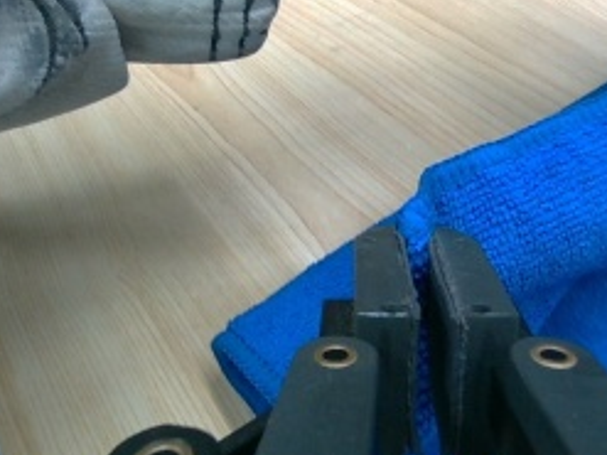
additional distance point 337,77 beyond point 77,394 (cm) = 9.5
relative depth point 374,102 wrt point 40,333 (cm) = 6.3
larger camera distance point 52,443 or point 286,175 = point 286,175
viewer distance to point 183,365 (cm) = 17.5
distance from point 374,102 to point 52,443 (cm) = 18.6
